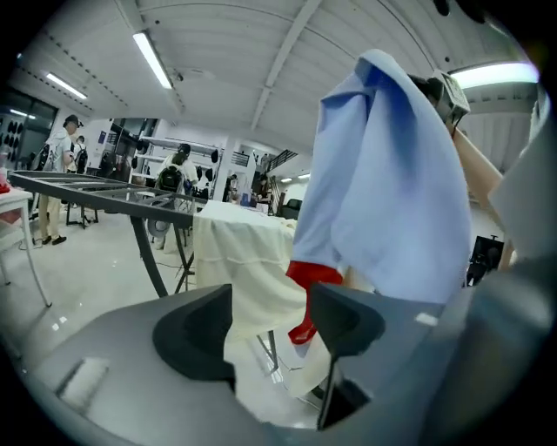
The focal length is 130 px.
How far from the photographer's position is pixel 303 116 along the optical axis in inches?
90.12

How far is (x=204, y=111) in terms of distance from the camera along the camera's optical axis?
8.316ft

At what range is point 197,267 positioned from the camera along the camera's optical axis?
233 millimetres

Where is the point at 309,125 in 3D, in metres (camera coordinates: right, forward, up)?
(0.797, 2.536, 2.154)

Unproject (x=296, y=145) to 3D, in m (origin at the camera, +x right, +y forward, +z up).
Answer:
(0.646, 3.489, 2.190)

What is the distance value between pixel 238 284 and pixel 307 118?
318.0cm

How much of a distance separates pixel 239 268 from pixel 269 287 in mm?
89

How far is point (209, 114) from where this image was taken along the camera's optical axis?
8.688ft

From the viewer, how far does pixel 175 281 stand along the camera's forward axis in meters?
1.099

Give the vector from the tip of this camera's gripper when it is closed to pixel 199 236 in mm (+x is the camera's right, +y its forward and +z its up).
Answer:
(-147, 116, 23)

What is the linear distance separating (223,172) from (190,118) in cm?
175.3

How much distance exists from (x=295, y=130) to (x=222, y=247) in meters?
3.576

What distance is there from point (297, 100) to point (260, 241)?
2750mm

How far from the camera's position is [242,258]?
0.262 meters

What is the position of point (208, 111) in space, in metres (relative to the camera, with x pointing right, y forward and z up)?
(-1.669, 2.570, 2.760)

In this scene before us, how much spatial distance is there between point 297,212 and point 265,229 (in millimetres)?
1883

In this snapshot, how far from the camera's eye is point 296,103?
1944 mm

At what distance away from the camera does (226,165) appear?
3.104 m

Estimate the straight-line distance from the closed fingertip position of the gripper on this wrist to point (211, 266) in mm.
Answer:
192

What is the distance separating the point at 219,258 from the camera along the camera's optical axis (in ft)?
0.805
